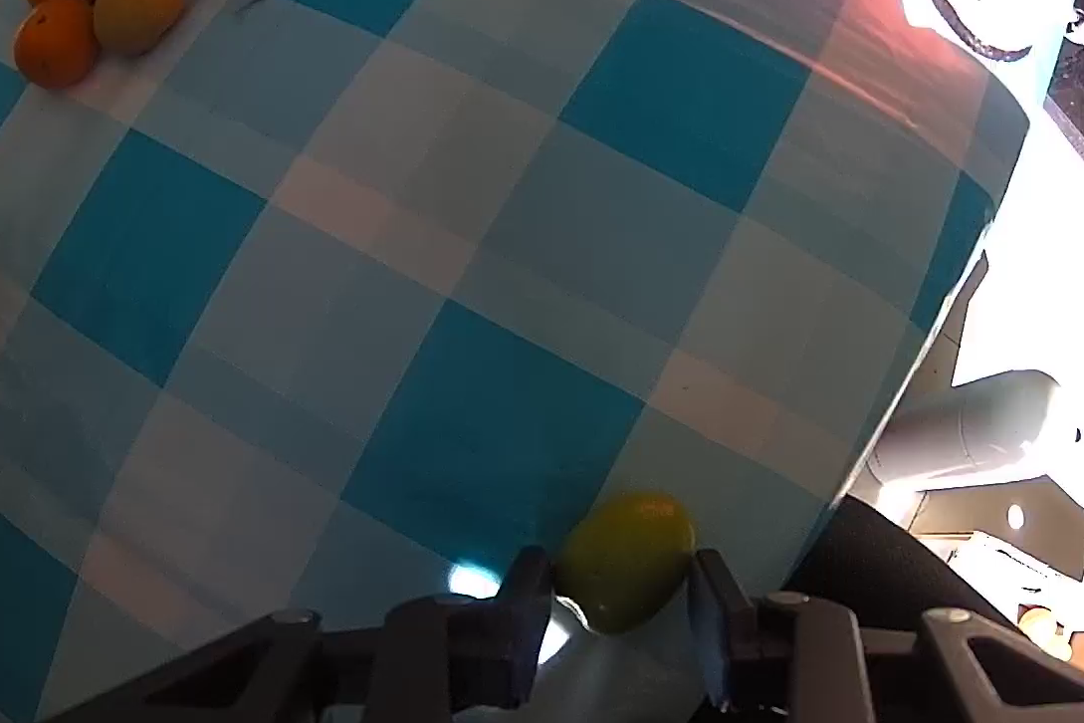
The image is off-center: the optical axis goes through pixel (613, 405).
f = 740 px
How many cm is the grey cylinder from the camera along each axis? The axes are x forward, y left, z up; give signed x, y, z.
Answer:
(37.4, -21.8, -2.0)
